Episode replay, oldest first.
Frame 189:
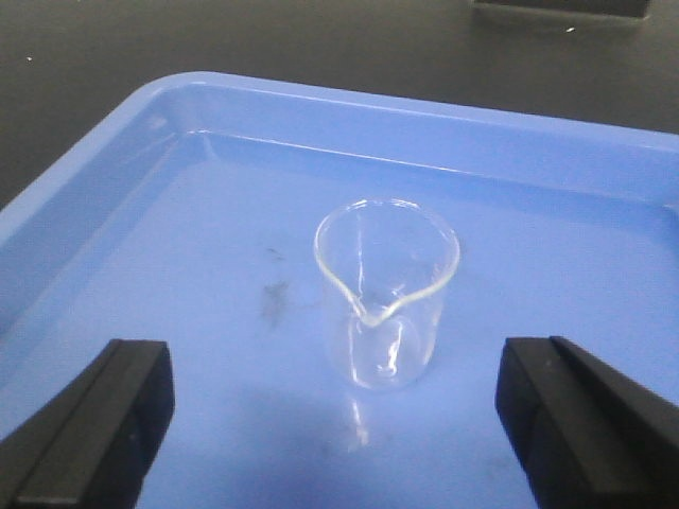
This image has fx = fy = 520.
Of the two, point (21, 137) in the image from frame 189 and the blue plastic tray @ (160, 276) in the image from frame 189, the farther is point (21, 137) in the image from frame 189.
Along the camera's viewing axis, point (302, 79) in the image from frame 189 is 38.6 cm out.
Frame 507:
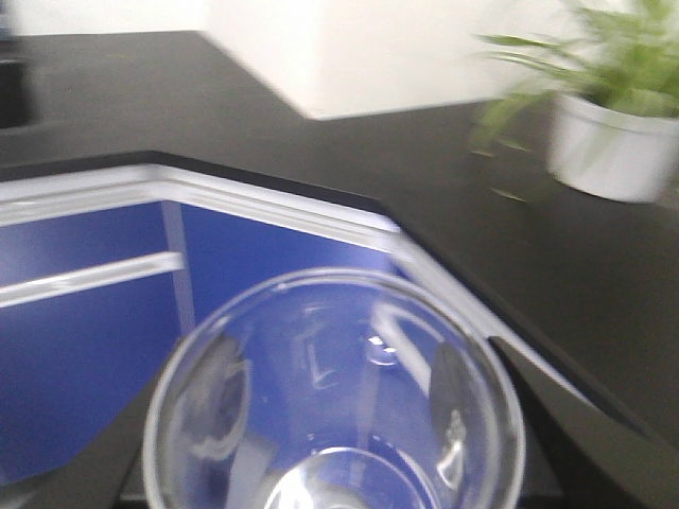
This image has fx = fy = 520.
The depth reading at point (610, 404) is 48.7 cm.
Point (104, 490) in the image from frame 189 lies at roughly 7.4 cm from the camera.
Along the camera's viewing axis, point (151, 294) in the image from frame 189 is 24.4 cm out.
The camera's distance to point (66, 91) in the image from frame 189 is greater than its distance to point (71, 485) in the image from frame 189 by 31.1 cm.
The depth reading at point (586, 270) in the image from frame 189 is 26.0 cm.
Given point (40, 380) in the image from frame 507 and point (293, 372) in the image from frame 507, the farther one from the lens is point (40, 380) in the image from frame 507.
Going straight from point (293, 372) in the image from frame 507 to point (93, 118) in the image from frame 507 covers 92.1 cm.
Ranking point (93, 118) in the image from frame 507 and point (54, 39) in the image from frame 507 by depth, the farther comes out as point (54, 39) in the image from frame 507.
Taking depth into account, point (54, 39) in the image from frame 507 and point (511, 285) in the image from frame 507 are 125.2 cm apart.
